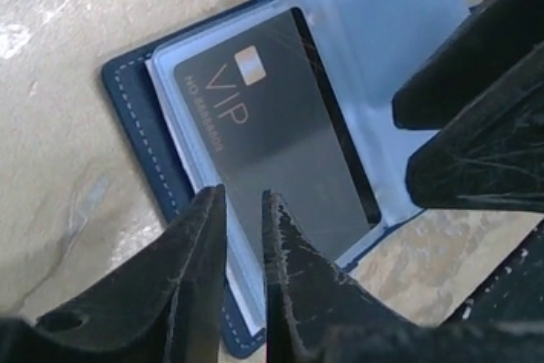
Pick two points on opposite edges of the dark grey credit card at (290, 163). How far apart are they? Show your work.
True size ≈ 8.4 cm
Endpoints: (234, 37), (334, 259)
Size in pixels = √((334 - 234)² + (259 - 37)²) = 243 px
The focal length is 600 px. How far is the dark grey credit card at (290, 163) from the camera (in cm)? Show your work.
Depth = focal length · true size / size in pixels = 600 · 8.4 / 243 = 20.7 cm
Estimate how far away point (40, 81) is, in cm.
16.4
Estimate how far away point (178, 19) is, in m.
0.188
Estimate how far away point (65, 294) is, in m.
0.164
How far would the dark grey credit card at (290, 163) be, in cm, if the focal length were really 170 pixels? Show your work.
Depth = focal length · true size / size in pixels = 170 · 8.4 / 243 = 5.9 cm
